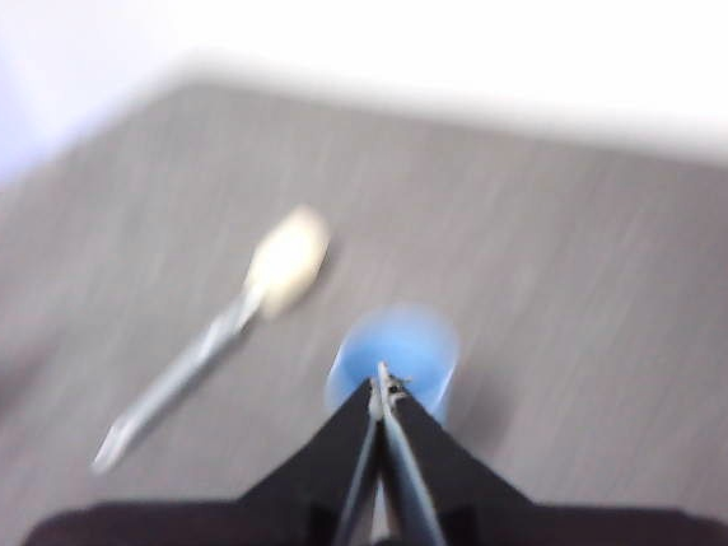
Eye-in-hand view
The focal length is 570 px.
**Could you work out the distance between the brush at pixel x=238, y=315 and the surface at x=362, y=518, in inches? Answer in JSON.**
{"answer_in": 20.1}

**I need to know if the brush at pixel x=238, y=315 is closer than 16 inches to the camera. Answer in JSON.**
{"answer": false}

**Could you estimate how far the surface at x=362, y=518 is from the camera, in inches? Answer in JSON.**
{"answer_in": 4.0}

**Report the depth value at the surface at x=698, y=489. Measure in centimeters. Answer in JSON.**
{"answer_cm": 41.1}

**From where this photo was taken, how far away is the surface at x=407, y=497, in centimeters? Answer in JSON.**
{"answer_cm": 9.3}

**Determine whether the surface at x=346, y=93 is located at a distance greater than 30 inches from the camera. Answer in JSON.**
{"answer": true}

